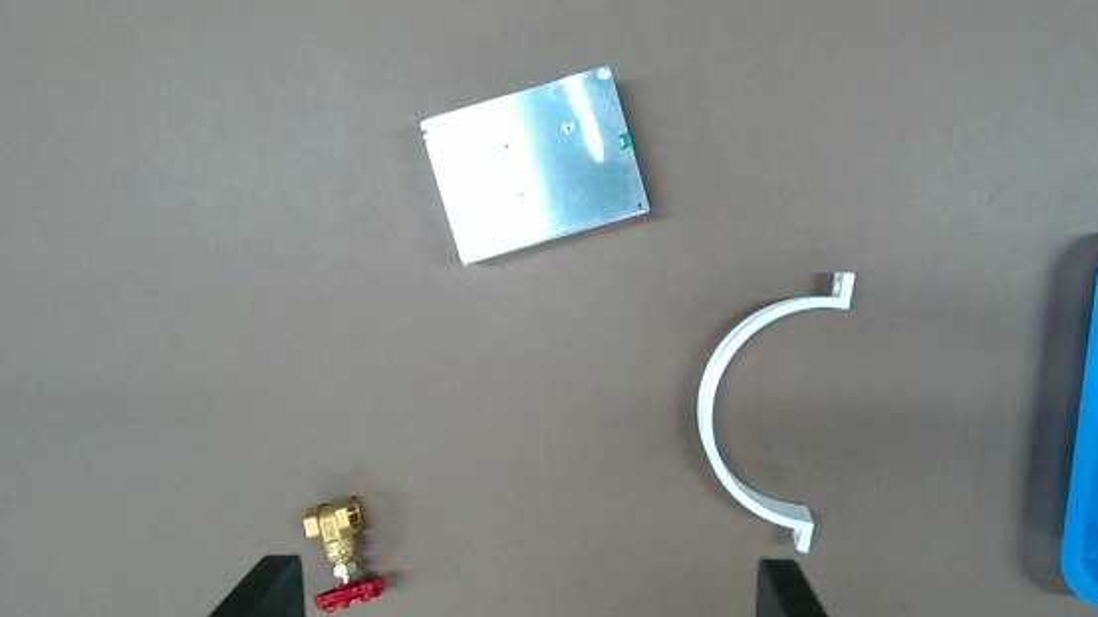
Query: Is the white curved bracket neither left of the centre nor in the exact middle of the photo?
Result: yes
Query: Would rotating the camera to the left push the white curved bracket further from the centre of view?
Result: yes
